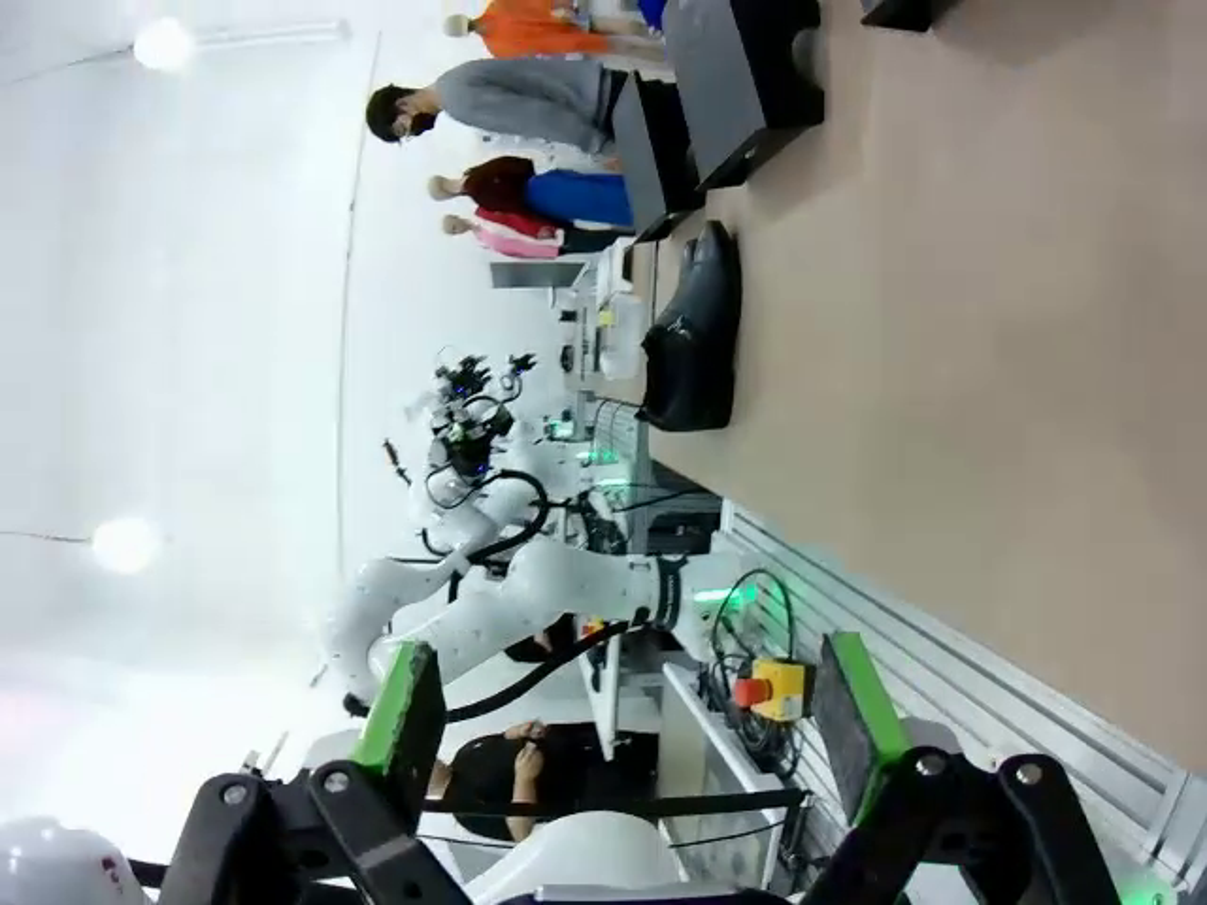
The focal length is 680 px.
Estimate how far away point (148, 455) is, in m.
4.52
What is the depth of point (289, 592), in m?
4.88
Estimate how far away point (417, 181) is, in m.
5.12
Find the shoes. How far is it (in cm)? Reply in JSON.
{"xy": [696, 340], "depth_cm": 80.5}
